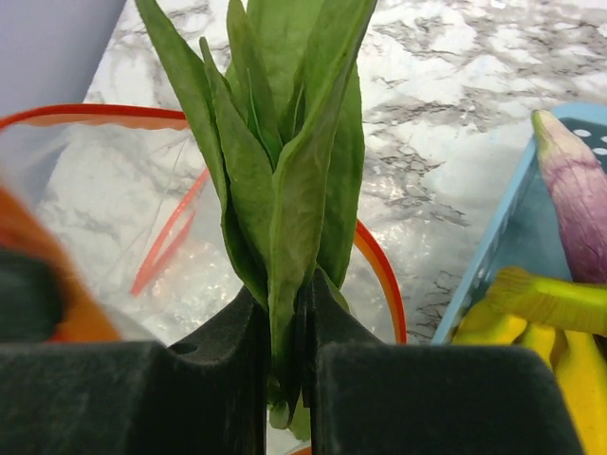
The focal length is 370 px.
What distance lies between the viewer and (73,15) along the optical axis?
1.717 ft

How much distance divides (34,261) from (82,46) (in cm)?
62.4

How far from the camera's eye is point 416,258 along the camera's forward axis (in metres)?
0.316

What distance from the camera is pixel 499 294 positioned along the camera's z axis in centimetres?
19.1

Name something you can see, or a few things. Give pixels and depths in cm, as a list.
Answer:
- green leafy vegetable (285, 161): 10.2 cm
- purple eggplant (575, 180): 19.9 cm

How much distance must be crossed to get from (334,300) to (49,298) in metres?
0.068

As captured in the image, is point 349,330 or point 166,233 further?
point 166,233

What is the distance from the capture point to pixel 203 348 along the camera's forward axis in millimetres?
73

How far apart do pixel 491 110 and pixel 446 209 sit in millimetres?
93

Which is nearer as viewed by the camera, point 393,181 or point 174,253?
point 393,181

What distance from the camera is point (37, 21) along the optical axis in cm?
49.2

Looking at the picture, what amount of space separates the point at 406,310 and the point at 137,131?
40.2 centimetres

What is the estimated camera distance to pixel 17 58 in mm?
487

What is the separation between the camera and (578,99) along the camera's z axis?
0.289m

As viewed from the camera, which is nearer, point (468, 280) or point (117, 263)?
point (468, 280)

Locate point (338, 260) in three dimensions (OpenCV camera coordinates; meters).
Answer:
(0.012, 0.012, 0.139)

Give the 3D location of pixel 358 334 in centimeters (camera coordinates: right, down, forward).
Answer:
(1.2, 2.3, 8.2)

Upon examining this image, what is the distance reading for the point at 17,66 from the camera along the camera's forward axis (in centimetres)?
49.0
